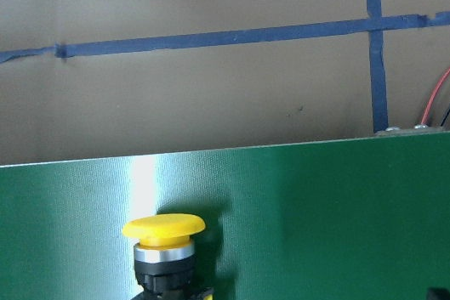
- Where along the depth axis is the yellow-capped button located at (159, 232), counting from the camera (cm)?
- approx. 19.6 centimetres
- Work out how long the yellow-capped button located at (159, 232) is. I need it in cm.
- approx. 4.0 centimetres
